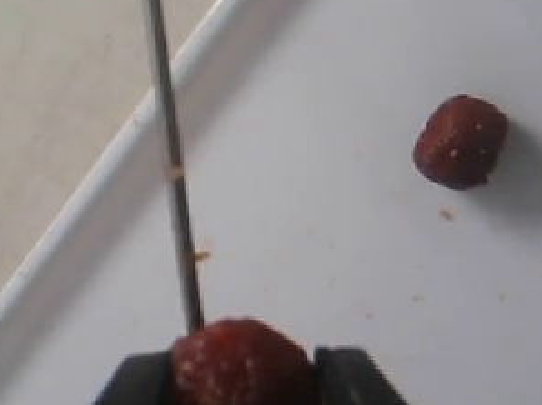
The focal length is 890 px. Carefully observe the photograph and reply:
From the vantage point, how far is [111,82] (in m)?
0.286

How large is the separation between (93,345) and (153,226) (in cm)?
4.8

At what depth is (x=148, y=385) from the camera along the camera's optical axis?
4.10 inches

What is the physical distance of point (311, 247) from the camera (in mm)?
271

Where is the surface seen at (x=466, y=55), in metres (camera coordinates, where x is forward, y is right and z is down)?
(0.249, 0.054, -0.041)

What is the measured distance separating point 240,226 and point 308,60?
0.181ft

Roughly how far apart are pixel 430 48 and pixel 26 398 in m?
0.182

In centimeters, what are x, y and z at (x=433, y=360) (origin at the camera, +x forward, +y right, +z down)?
(26.6, 4.7, 4.6)

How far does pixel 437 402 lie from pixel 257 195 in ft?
0.265

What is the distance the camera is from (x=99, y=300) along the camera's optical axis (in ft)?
0.977

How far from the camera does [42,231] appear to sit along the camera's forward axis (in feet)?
0.994

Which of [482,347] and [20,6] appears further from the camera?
[20,6]

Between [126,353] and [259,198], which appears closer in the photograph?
[259,198]

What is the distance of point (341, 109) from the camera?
262mm

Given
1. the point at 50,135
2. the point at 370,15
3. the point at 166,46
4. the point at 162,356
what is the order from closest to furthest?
1. the point at 162,356
2. the point at 370,15
3. the point at 166,46
4. the point at 50,135

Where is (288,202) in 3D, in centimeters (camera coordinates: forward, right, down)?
(27.2, 0.5, 0.0)

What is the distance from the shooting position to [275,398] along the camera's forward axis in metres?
0.111

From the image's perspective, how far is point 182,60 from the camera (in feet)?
0.876

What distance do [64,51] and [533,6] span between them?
14.5 cm

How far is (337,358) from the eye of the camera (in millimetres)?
112

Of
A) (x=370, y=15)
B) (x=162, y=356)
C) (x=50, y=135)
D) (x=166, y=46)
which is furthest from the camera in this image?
(x=50, y=135)

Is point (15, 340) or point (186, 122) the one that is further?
point (15, 340)

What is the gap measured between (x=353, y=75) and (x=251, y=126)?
0.035 m
